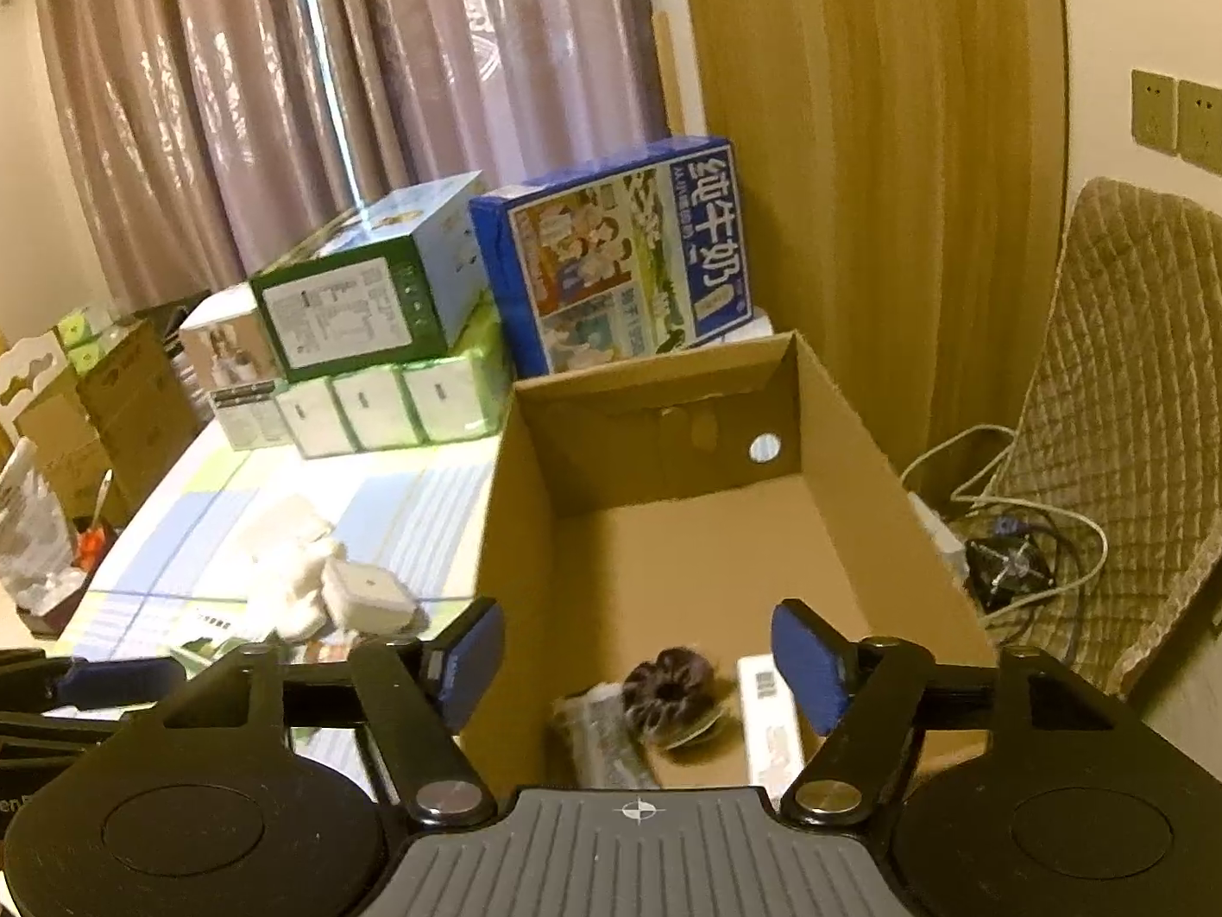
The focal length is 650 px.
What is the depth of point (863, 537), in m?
0.380
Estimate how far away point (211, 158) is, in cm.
135.7
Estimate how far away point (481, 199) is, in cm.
57.4
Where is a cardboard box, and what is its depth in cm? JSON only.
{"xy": [637, 527], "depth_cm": 51.0}
